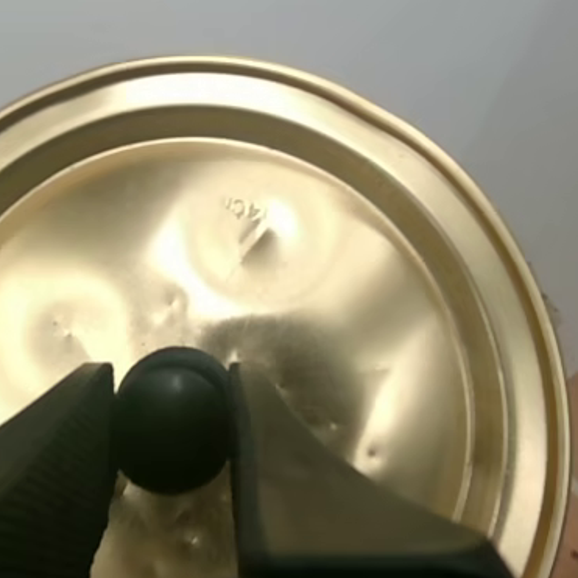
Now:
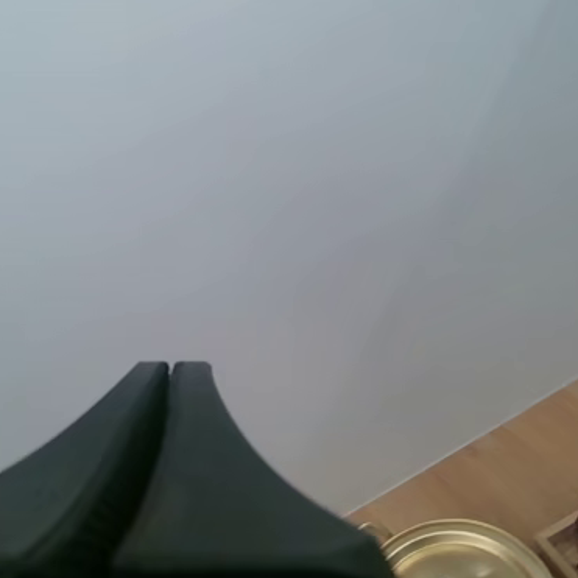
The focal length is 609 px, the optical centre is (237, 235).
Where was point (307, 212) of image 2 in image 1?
hidden
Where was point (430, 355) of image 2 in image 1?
hidden
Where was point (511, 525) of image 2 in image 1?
out of view
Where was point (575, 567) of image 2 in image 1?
out of view
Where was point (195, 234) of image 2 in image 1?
hidden
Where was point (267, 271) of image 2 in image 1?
hidden
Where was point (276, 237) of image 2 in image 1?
hidden
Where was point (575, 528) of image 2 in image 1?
out of view
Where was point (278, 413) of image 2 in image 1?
hidden
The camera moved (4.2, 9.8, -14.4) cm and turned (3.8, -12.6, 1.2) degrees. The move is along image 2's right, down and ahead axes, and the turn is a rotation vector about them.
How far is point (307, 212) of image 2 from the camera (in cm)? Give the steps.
In image 1: hidden, so can't triangulate
Estimated depth ≈ 55.1 cm
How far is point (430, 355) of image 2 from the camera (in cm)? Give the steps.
In image 1: hidden, so can't triangulate
Estimated depth ≈ 64.1 cm
